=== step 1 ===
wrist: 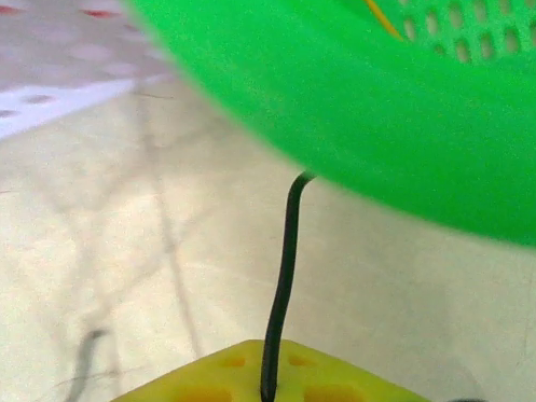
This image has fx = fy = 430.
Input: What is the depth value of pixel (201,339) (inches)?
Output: 5.7
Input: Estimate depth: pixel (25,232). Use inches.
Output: 6.3
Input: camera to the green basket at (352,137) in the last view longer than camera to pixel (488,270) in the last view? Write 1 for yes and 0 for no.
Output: 0
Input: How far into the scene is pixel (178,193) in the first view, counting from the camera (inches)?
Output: 5.8
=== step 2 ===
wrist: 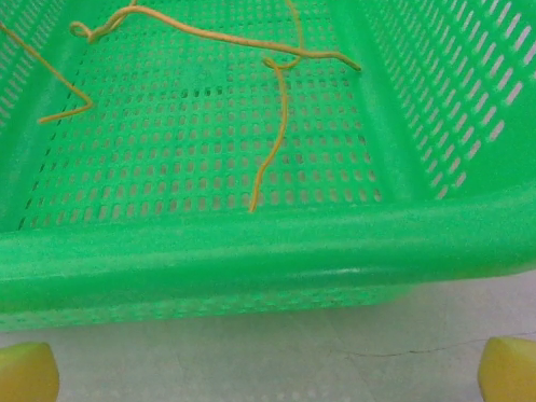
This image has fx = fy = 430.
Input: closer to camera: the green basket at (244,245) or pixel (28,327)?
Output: green basket at (244,245)
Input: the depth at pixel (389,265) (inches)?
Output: 2.8
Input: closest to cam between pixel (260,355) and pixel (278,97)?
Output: pixel (260,355)
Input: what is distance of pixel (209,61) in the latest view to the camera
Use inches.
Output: 10.5
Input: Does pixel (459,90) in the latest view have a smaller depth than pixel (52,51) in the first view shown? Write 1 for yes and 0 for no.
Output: 0
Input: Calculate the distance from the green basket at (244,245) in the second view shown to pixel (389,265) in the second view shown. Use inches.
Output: 1.0
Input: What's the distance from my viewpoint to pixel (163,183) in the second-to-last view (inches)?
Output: 5.9
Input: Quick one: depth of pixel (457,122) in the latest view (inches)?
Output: 6.4
